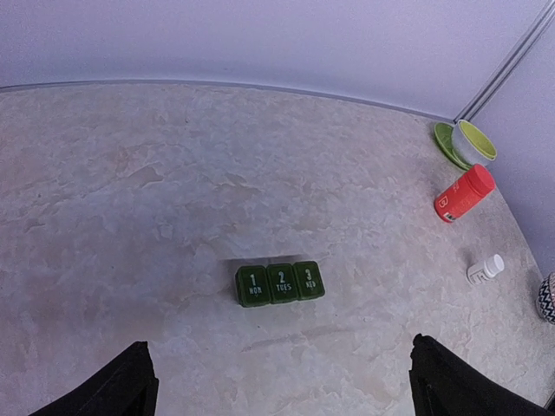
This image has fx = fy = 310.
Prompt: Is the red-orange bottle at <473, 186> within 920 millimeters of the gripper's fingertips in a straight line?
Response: Yes

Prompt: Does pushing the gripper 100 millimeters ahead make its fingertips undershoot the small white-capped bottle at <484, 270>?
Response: Yes

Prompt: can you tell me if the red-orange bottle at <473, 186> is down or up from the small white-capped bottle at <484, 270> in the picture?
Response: up

